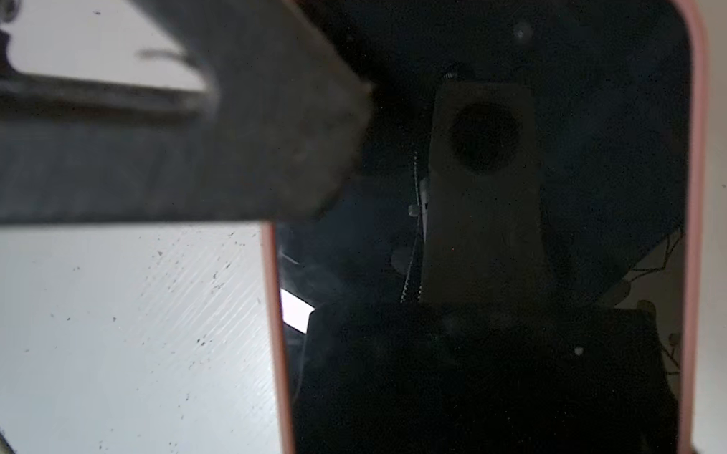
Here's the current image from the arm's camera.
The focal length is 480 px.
the spot at <122, 377> depth from viewpoint: 31 cm
the spot at <110, 311> distance from lens: 32 cm
camera-to-spot at <13, 349> distance: 34 cm
